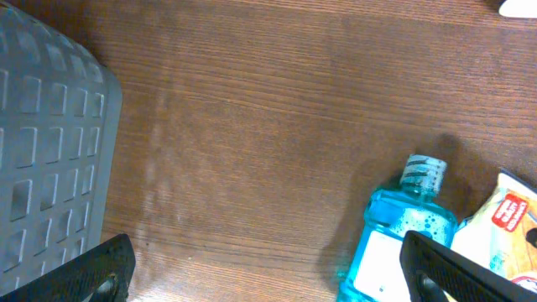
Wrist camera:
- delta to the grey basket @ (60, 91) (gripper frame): left: 16.4 cm, then up: 2.1 cm, then forward: 14.0 cm
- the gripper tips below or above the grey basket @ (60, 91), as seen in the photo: below
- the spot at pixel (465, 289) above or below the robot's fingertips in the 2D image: below
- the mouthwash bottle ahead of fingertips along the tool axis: 12.4 cm
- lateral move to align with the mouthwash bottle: right: 11.8 cm
